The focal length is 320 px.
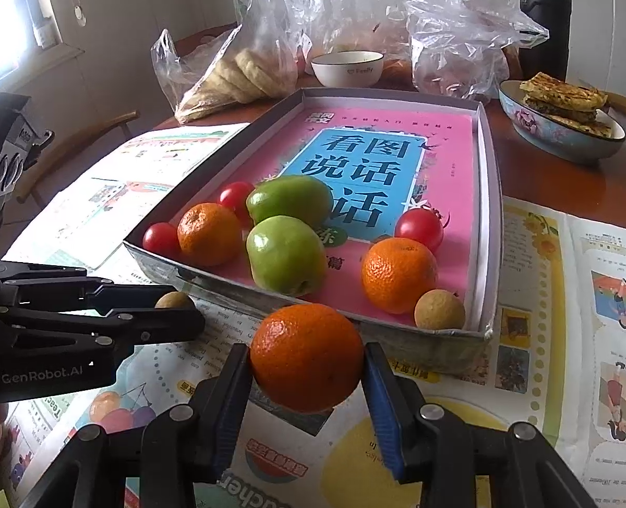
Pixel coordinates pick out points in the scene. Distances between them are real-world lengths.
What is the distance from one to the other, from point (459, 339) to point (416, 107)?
0.310 metres

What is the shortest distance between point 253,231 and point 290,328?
7.8cm

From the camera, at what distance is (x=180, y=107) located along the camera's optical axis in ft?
1.599

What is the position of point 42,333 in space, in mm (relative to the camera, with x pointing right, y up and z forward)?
(-101, -28, 85)

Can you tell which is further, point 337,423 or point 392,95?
point 392,95

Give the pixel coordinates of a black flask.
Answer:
(545, 8)

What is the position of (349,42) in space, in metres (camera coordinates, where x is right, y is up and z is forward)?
(0.065, 0.368, 0.468)

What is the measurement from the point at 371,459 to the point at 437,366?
5.3cm

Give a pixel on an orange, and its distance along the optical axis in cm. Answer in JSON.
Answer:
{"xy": [307, 356], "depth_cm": 10.1}

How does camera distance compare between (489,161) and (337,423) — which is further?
(489,161)

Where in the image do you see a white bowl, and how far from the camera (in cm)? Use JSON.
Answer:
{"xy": [347, 67], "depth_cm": 40.1}

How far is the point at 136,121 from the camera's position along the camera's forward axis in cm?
100.1

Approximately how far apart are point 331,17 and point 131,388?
0.563 m

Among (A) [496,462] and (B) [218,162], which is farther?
(B) [218,162]

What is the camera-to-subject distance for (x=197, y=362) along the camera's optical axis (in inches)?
6.50

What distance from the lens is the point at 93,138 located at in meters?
0.837

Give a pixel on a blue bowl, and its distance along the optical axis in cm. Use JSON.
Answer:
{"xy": [567, 139], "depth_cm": 24.3}

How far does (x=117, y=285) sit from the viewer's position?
6.34 inches

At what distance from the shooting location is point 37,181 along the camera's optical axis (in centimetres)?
70.6

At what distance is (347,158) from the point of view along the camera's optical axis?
28.2 cm

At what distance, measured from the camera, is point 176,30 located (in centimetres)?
102.2
